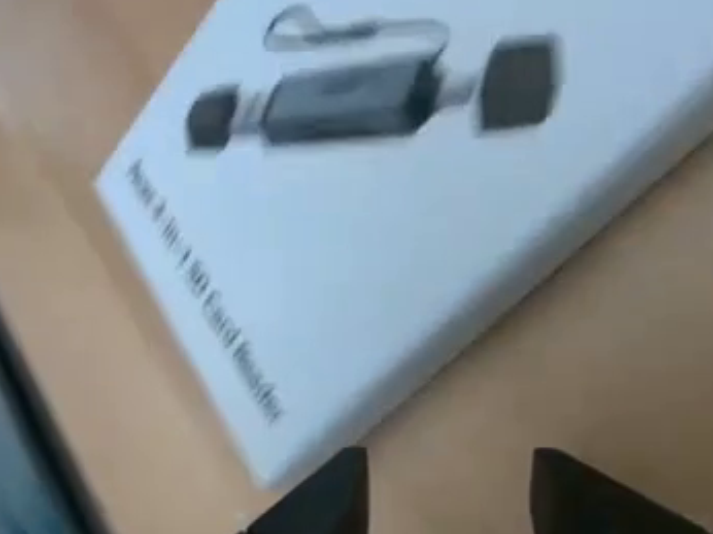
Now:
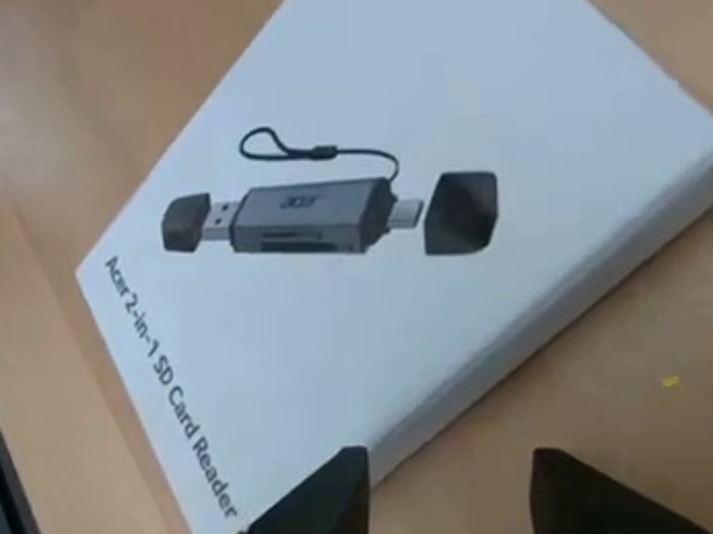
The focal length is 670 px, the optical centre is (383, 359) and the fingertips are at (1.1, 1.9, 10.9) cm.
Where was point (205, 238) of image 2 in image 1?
[235, 133]
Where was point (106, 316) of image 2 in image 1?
[132, 226]
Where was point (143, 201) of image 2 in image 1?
[165, 98]
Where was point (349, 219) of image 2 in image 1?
[393, 101]
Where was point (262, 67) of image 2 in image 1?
out of view
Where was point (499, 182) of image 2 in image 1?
[563, 43]
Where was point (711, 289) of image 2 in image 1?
out of view
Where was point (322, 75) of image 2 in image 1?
out of view
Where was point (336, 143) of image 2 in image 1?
[378, 16]
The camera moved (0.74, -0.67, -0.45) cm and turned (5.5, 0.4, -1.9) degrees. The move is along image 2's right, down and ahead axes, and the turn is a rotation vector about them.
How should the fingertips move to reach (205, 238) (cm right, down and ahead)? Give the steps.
In image 1: (235, 133)
Lens distortion: small
With the camera's turn undone = (235, 133) rotated by (-5.5, -0.4, 1.9) degrees = (241, 198)
Shift in y = 198 - 238 = -40 px
Pixels from centre = 198 - 359 = -161 px
Depth = (focal length · move down - pixels from centre · move ahead) / shift = (670 · (-0.67) - (-161) · (-0.45)) / (-40) = (-448.9 - 72.45) / (-40) = -521.35 / (-40) = 13.0 cm
Right of the camera = (x - centre x) · depth / focal length = (205 - 383) · 13.0 / 670 = -3.5 cm
Down from the camera = (y - centre y) · depth / focal length = (238 - 359) · 13.0 / 670 = -2.3 cm
From the fingertips = (right, down, depth) - fingertips = (-3.5, -2.3, 13.0) - (1.1, 1.9, 10.9) = (-4.6, -4.2, 2.1) cm
Between the fingers? no
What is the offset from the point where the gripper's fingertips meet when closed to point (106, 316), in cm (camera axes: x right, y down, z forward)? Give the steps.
In image 1: (132, 226)
Lens distortion: small
With the camera's turn undone = (132, 226) rotated by (-5.5, -0.4, 1.9) degrees = (134, 283)
Shift in y = 283 - 316 = -33 px
Pixels from centre = 283 - 359 = -76 px
Depth = (focal length · move down - pixels from centre · move ahead) / shift = (670 · (-0.67) - (-76) · (-0.45)) / (-33) = (-448.9 - 34.2) / (-33) = -483.1 / (-33) = 14.6 cm
Right of the camera = (x - centre x) · depth / focal length = (106 - 383) · 14.6 / 670 = -6.0 cm
Down from the camera = (y - centre y) · depth / focal length = (316 - 359) · 14.6 / 670 = -0.9 cm
From the fingertips = (right, down, depth) - fingertips = (-6.0, -0.9, 14.6) - (1.1, 1.9, 10.9) = (-7.1, -2.8, 3.7) cm
Between the fingers? no
